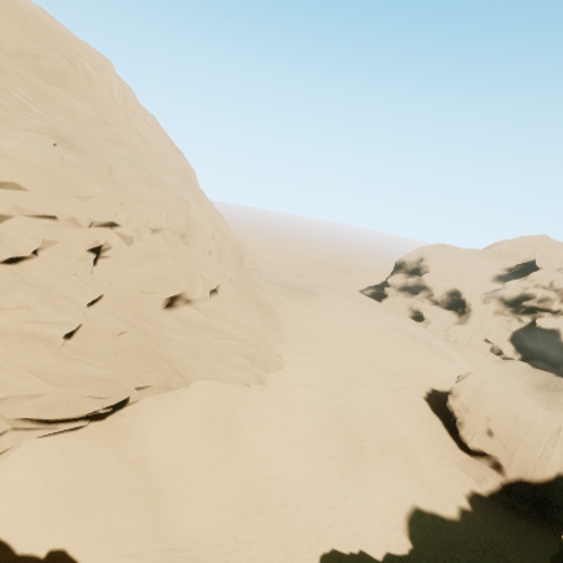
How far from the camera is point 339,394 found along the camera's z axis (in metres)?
30.5

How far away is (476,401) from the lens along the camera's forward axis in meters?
31.3

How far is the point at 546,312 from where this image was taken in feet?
206

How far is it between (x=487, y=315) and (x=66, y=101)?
221ft

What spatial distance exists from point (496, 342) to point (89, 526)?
209 feet

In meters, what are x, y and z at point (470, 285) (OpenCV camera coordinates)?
(35.36, 0.63, 76.66)

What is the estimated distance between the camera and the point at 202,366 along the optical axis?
881 inches

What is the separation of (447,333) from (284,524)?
55907mm

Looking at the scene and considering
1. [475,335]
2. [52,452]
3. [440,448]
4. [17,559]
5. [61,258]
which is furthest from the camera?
[475,335]

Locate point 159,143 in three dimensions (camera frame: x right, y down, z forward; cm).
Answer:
(-908, -1042, 3084)

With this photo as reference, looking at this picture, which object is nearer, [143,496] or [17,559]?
[17,559]

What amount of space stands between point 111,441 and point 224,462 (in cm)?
607

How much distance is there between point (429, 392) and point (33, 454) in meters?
31.0

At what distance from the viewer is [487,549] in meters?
22.5

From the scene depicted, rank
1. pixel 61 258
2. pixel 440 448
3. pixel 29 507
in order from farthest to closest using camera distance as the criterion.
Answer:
1. pixel 440 448
2. pixel 61 258
3. pixel 29 507

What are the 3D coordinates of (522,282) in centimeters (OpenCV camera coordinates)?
(4011, 13, 6809)

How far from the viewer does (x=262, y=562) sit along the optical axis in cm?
1747

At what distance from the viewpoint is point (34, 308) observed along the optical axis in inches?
608

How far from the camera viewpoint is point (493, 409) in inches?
1193

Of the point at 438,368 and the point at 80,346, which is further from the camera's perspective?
the point at 438,368

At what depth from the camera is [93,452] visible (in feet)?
52.1

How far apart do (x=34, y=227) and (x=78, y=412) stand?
7246mm

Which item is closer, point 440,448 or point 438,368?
point 440,448
